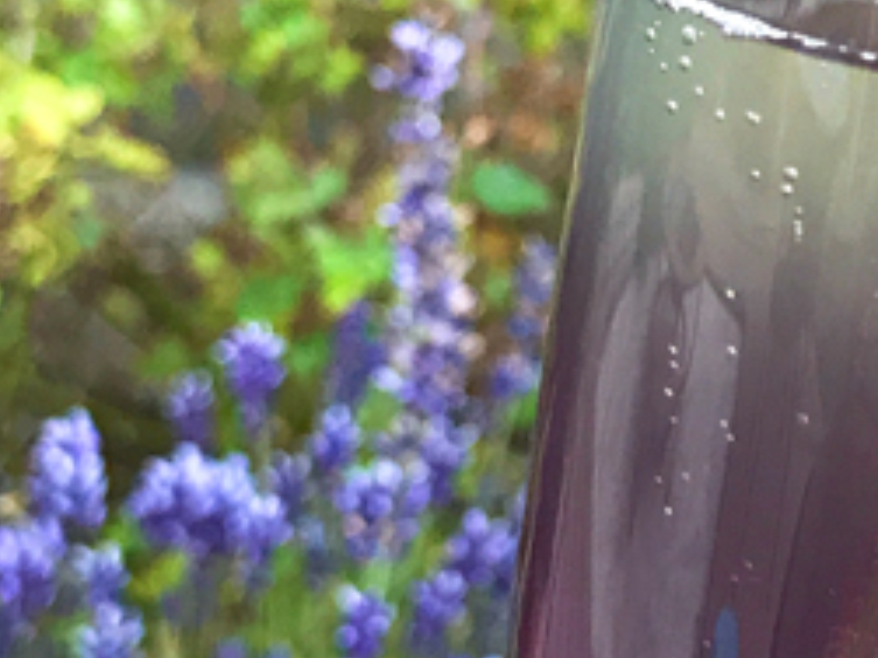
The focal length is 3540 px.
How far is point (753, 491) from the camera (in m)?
0.251
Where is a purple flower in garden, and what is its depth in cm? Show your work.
Location: (428, 260)
Edges: (421, 22), (439, 495)
Size in the image = √((439 - 421)² + (495 - 22)²) = 473 px
Physical size ≈ 9.6 cm
Distance = focal length · physical size / size in the image = 3540 · 9.6 / 473 = 71.8 cm
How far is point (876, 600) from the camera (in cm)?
24.7
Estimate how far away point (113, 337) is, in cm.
94.8
